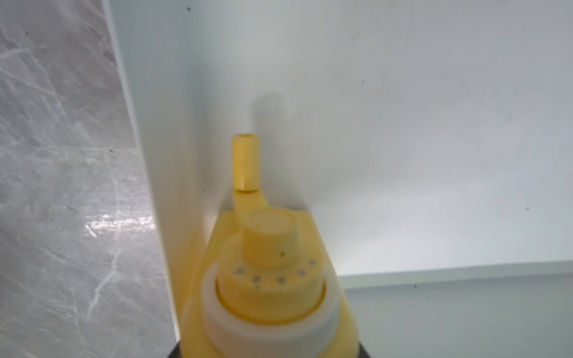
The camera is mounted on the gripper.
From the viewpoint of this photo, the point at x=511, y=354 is 138 mm away.
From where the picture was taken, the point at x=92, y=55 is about 97 mm away.
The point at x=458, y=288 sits 164 mm from the camera.
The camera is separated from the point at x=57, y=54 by 96 mm.
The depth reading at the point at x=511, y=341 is 143 mm.
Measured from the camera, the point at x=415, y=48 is 111 mm away.
